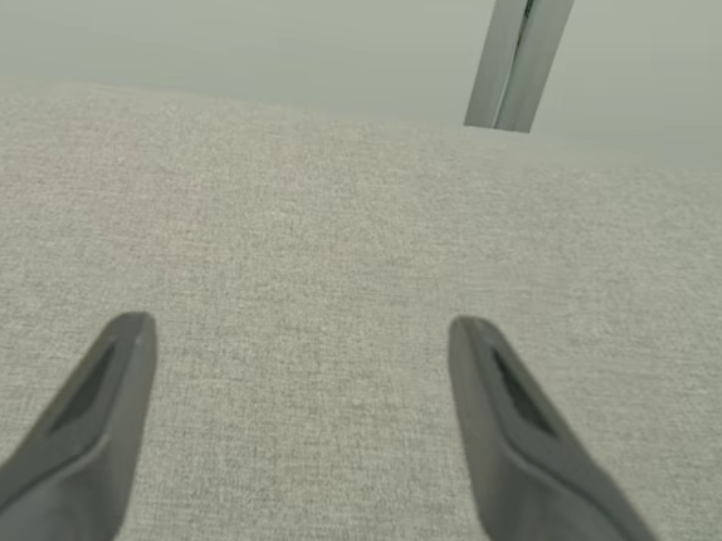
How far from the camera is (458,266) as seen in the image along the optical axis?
325 mm

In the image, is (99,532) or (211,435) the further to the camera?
(211,435)

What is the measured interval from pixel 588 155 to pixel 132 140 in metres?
0.282

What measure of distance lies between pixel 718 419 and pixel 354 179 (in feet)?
0.654

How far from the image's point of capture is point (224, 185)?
354 millimetres

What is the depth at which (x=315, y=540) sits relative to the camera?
204mm

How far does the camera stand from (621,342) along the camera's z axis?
29.9 cm

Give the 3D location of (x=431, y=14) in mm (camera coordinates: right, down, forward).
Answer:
(71, -260, 755)

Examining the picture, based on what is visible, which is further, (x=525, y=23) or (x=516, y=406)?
(x=525, y=23)

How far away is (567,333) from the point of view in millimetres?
298

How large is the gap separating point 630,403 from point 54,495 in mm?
239

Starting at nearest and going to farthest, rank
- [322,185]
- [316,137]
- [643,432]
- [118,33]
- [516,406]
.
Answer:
[516,406], [643,432], [322,185], [316,137], [118,33]

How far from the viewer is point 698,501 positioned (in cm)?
24.1

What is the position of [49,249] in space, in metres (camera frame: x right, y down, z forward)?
(-0.128, -0.009, 0.288)

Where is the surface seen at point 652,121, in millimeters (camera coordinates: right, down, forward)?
(317, -163, 834)

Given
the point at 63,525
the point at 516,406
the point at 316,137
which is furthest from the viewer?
the point at 316,137

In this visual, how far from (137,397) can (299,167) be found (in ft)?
1.003

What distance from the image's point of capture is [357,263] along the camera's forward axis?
0.314 metres

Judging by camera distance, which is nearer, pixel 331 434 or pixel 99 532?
pixel 99 532

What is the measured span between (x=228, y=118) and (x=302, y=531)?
0.294 m

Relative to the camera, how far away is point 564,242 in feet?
1.181

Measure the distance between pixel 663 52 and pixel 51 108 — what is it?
63.4 cm

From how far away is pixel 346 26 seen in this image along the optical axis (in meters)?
0.755
